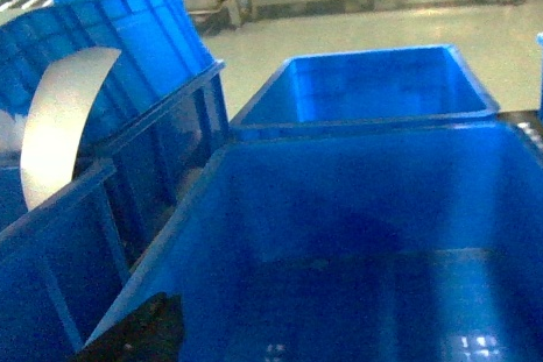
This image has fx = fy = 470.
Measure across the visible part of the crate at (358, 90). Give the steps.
Actual size ≈ 32.2 cm
Edge pixels: (250, 100), (479, 81)
Size in pixels = √((479 − 250)² + (100 − 81)²) = 230 px
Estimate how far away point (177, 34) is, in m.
0.810
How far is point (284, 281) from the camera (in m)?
0.548
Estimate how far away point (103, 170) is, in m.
0.496
